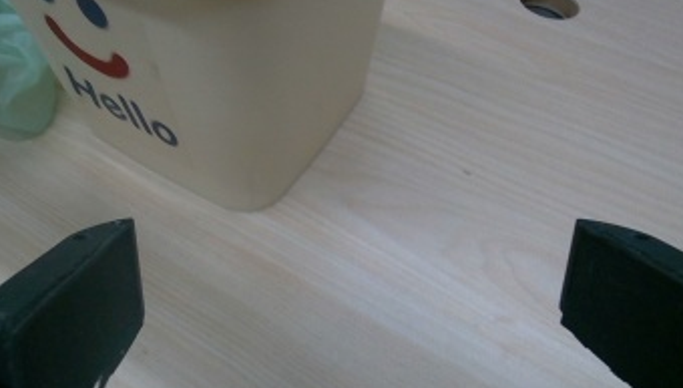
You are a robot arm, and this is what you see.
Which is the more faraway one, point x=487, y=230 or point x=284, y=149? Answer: Point x=487, y=230 is the farther one.
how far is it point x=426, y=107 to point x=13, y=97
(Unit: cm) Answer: roughly 24.5 centimetres
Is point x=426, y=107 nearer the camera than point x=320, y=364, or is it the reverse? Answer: Looks like point x=320, y=364.
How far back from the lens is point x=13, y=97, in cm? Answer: Maybe 22.6 centimetres.
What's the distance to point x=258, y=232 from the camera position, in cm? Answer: Looks like 22.7 centimetres.
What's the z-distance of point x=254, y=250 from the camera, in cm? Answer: 22.1 centimetres or so.
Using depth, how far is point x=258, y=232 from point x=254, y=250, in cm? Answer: 1.1 centimetres
